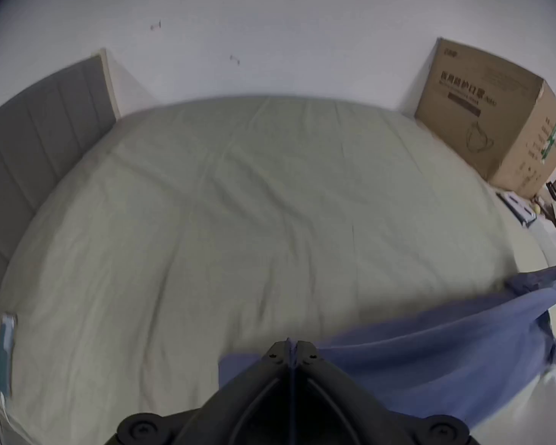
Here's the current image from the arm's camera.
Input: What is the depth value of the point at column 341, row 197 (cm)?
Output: 37.3 centimetres
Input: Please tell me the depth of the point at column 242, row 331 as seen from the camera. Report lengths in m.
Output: 0.212 metres
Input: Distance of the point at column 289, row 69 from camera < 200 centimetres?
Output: yep
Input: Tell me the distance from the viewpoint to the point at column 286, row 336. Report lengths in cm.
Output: 20.9 centimetres
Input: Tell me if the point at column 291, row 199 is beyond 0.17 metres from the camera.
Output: yep
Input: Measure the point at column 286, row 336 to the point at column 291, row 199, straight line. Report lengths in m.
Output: 0.221 metres
